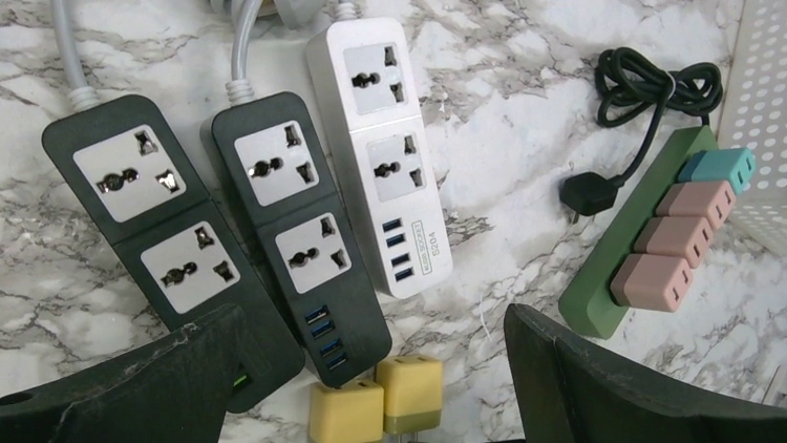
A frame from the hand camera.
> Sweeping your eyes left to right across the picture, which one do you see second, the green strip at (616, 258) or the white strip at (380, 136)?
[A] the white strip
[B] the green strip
B
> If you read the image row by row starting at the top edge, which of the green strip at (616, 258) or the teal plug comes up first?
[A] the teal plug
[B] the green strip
A
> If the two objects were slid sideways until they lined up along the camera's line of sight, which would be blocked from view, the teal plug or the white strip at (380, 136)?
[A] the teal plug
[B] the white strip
A
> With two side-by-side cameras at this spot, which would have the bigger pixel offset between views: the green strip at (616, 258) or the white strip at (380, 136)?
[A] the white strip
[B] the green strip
A
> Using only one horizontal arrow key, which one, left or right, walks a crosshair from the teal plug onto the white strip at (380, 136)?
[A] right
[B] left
B
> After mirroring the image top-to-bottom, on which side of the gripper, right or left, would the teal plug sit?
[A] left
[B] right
B
